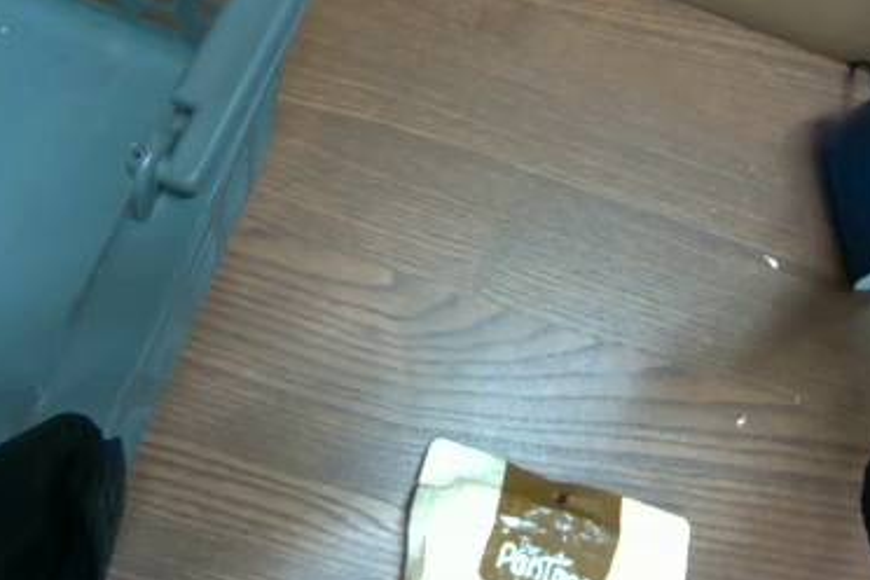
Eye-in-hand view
gap fingertips the printed label at (553,539):
13.6 in
